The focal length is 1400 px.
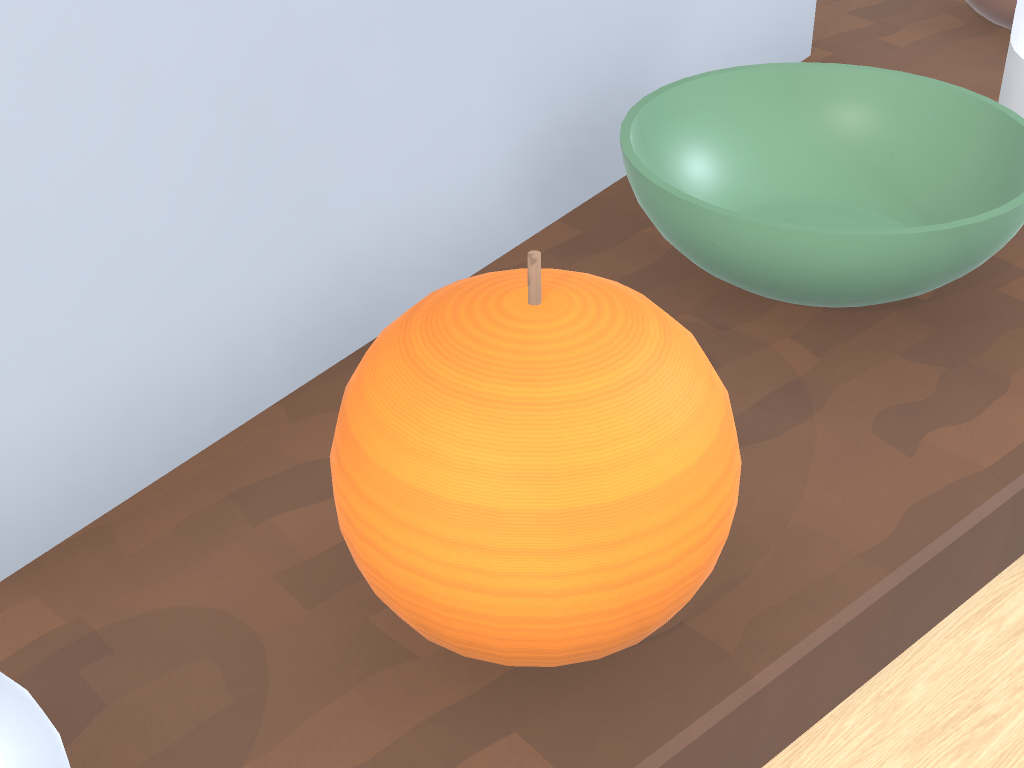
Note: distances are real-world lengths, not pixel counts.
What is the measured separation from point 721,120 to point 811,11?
136 mm

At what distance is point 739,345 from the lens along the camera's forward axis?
0.389m

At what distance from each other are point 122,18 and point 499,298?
0.331 ft

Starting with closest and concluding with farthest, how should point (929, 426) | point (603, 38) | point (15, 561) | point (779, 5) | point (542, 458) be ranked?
point (542, 458) < point (15, 561) < point (929, 426) < point (603, 38) < point (779, 5)

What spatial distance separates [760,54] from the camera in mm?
538

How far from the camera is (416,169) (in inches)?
15.16

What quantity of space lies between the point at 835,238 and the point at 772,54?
21.0cm

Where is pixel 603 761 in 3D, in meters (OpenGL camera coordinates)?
(0.017, -0.071, -0.265)

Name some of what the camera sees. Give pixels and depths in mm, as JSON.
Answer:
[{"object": "bowl", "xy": [827, 177], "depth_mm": 457}]

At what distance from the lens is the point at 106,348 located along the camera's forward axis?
0.314 meters

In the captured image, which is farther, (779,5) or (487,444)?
(779,5)

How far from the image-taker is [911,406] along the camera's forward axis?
36.3 cm

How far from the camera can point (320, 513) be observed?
32.9cm

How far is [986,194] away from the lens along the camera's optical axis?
0.422 meters

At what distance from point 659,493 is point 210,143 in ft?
0.460

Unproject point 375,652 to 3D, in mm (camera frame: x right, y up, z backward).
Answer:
(-28, -56, -290)

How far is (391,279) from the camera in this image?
392mm

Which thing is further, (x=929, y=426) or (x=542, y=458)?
(x=929, y=426)
